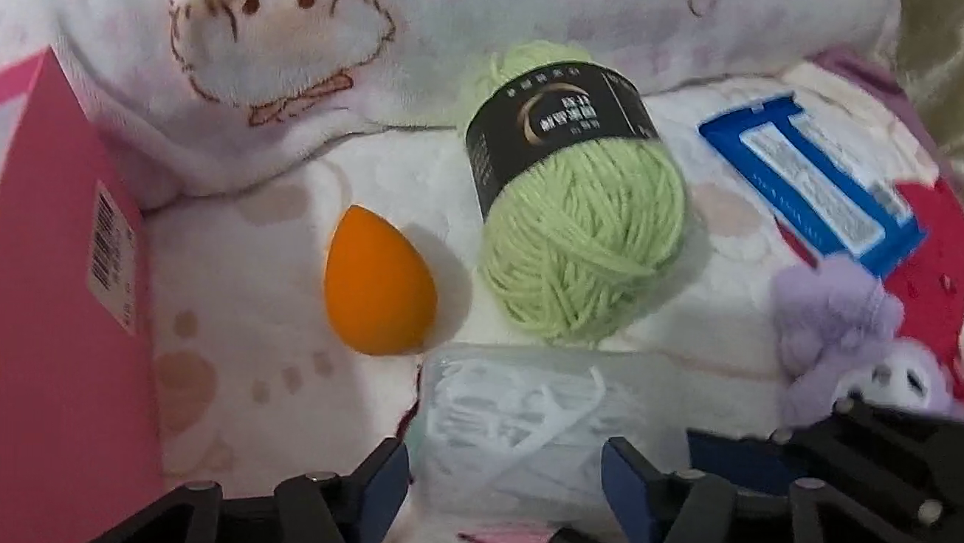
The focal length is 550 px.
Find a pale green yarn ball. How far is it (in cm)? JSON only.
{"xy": [586, 230], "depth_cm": 15.6}
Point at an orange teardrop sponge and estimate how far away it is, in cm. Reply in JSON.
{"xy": [381, 290], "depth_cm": 17.1}
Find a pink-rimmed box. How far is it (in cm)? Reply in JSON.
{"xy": [65, 343], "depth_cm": 11.4}
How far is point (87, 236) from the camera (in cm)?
13.8
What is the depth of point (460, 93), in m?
0.23
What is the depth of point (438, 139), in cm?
23.8
